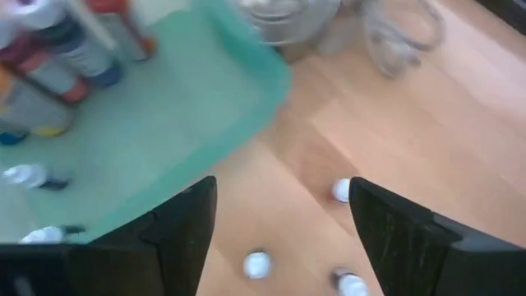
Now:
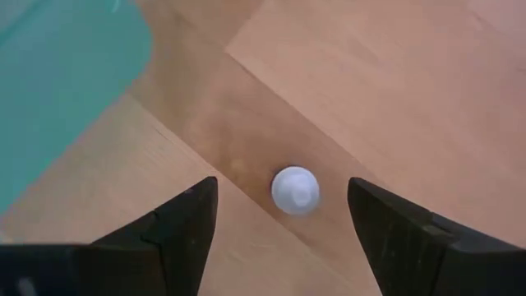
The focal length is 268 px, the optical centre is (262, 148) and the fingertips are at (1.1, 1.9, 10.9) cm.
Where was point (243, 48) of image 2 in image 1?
[320, 121]
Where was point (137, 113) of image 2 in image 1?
[263, 150]
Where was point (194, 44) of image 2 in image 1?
[293, 116]
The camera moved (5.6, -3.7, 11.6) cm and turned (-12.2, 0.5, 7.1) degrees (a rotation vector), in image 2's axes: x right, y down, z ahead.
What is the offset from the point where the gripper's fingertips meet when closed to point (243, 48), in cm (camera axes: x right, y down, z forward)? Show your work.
Same point in image 1: (320, 121)
Lens distortion: small
Corrected for the turn = (320, 121) rotated by (12.2, -0.5, -7.1) degrees = (313, 54)
Shift in x = 313 − 243 = 70 px
Pixels from centre = 313 − 262 = 51 px
Depth = (focal length × move right − pixels from centre × move ahead) ÷ shift = (268 × 5.6 − 51 × 11.6) ÷ 70 = (1500.8 − 591.6) ÷ 70 = 909.2 ÷ 70 = 13.0 cm
Right of the camera = (x − centre x) × depth ÷ focal length = (243 − 262) × 13.0 ÷ 268 = -0.9 cm
Down from the camera = (y − centre y) × depth ÷ focal length = (48 − 148) × 13.0 ÷ 268 = -4.9 cm
From the fingertips = (right, down, depth) − fingertips = (-0.9, -4.9, 13.0) − (1.1, 1.9, 10.9) = (-2.0, -6.8, 2.1) cm
If I closed now, would that point be between the fingertips? no
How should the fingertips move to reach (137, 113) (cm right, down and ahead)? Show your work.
Same point in image 1: (263, 150)
Lens distortion: small
Corrected for the turn = (263, 150) rotated by (12.2, -0.5, -7.1) degrees = (257, 92)
Shift in x = 257 − 137 = 120 px
Pixels from centre = 257 − 262 = -5 px
Depth = (focal length × move right − pixels from centre × move ahead) ÷ shift = (268 × 5.6 − (-5) × 11.6) ÷ 120 = (1500.8 − (-58)) ÷ 120 = 1558.8 ÷ 120 = 13.0 cm
Right of the camera = (x − centre x) × depth ÷ focal length = (137 − 262) × 13.0 ÷ 268 = -6.1 cm
Down from the camera = (y − centre y) × depth ÷ focal length = (113 − 148) × 13.0 ÷ 268 = -1.7 cm
From the fingertips = (right, down, depth) − fingertips = (-6.1, -1.7, 13.0) − (1.1, 1.9, 10.9) = (-7.2, -3.6, 2.1) cm
If I closed now, would that point be between the fingertips? no
